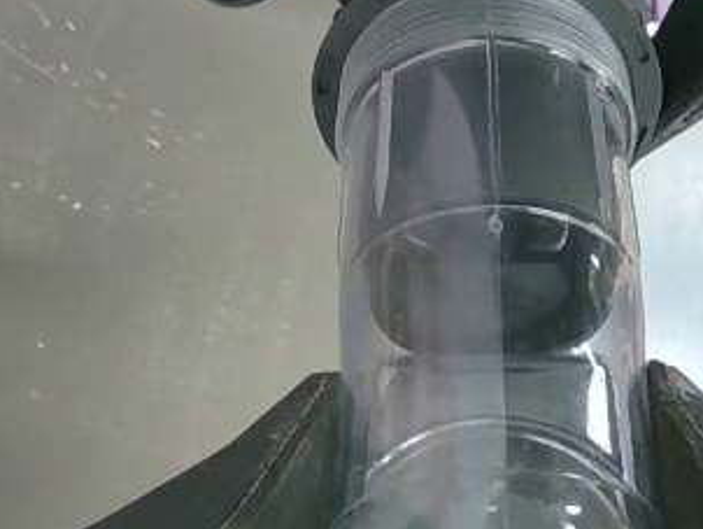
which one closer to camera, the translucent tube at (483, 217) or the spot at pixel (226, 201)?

The translucent tube at (483, 217).

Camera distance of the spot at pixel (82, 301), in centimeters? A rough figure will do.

36 centimetres.

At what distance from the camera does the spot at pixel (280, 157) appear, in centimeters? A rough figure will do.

41 centimetres.

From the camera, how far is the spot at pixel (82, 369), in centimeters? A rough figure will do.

35 centimetres.

